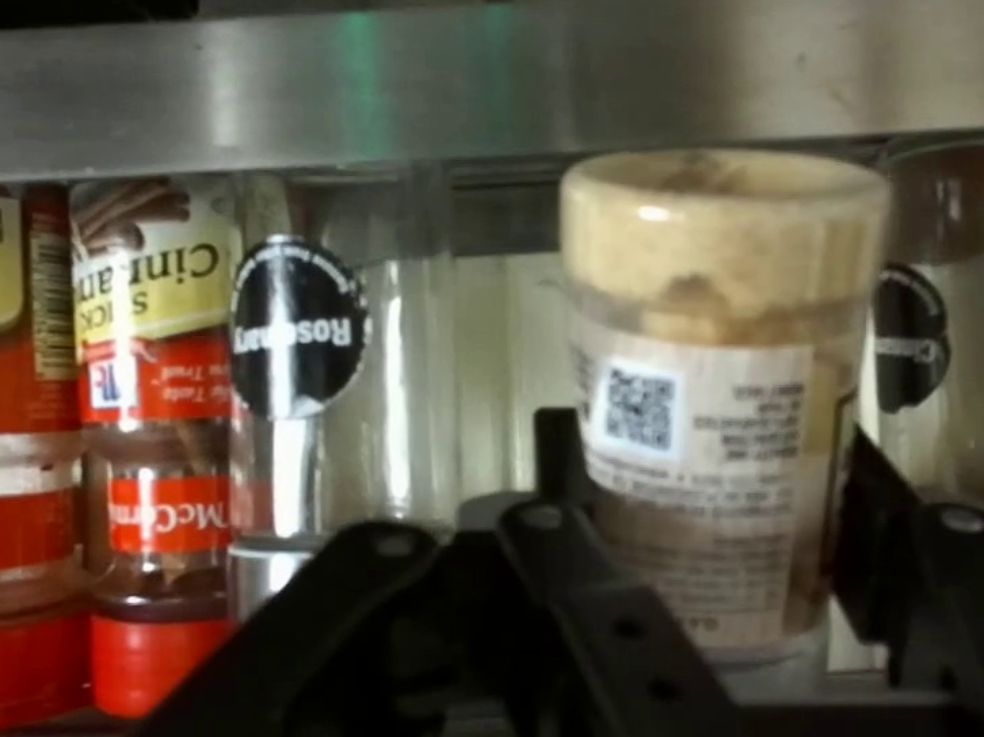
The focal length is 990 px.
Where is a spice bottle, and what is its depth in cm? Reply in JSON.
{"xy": [714, 457], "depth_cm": 13.0}
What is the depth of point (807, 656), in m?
0.14
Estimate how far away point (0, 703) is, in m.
0.19
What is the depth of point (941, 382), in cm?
19.5
